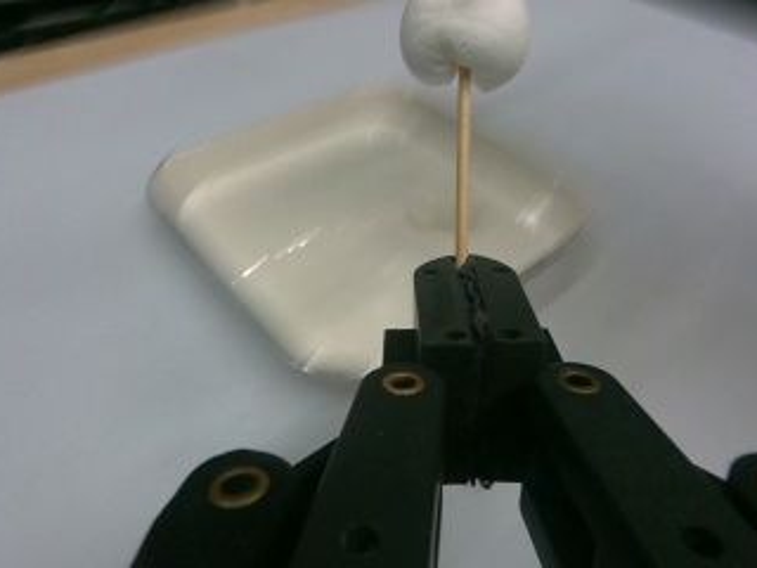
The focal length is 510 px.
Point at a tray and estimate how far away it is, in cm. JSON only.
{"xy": [306, 202], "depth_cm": 23.7}
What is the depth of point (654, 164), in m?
0.28
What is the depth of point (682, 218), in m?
0.25
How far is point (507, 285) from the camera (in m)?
0.10
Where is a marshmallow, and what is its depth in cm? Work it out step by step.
Pixel: (469, 34)
Edge pixels: (403, 44), (528, 44)
Size in the image = 528 - 403 = 125 px
True size ~ 3.0 cm
Depth = focal length * true size / size in the image = 510 * 3.0 / 125 = 12.2 cm
